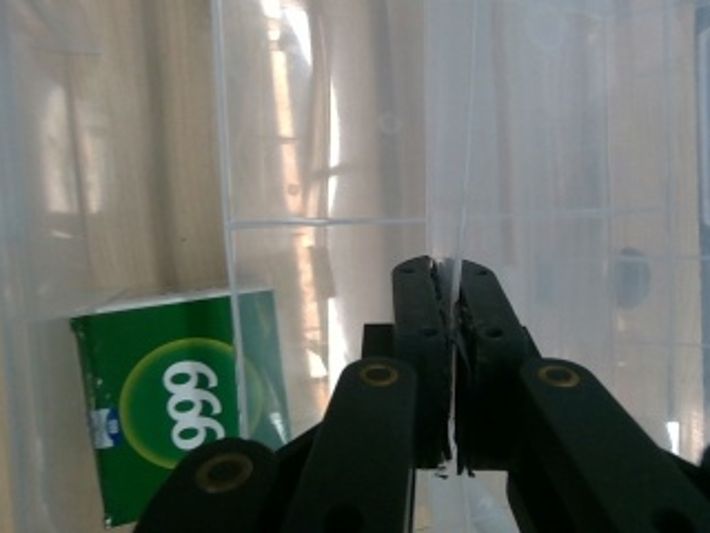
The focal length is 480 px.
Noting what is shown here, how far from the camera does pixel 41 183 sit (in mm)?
251

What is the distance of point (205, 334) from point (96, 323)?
39mm

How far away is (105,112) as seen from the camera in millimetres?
258

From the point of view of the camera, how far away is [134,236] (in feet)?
0.867

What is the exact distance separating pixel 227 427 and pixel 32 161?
165 millimetres

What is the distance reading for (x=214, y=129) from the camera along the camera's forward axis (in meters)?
0.272

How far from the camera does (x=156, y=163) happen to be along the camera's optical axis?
0.265 m

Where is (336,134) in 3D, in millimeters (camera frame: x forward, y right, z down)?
(256, -9, -70)

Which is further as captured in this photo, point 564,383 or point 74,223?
point 74,223

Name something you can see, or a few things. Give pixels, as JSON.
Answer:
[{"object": "thin clear lid", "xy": [593, 167]}]

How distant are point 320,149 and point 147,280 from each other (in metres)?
0.116

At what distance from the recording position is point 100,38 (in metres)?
0.256

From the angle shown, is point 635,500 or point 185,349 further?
point 185,349

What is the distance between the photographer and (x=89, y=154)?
0.257m

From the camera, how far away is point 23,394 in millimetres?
254

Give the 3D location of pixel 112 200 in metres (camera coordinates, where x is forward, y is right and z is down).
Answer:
(0.260, -0.125, -0.034)

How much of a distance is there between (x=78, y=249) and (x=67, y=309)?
0.031 metres

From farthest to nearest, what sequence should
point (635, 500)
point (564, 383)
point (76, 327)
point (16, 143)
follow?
point (16, 143) → point (76, 327) → point (564, 383) → point (635, 500)
